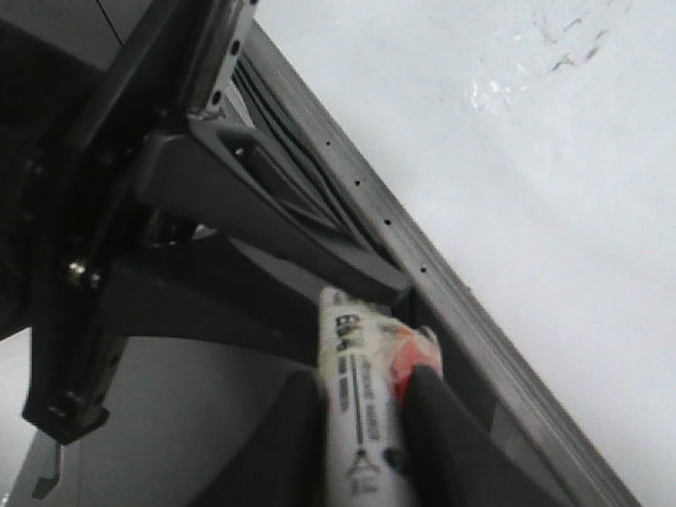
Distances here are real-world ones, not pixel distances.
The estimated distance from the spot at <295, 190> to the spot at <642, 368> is 13.4 cm.
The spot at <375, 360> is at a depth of 12.2 cm.
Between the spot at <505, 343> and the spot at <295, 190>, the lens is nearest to the spot at <295, 190>.
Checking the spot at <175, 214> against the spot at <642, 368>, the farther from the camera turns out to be the spot at <642, 368>.
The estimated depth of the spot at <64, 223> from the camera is 15.6 cm.
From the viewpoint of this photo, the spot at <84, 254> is 16.2 cm away.
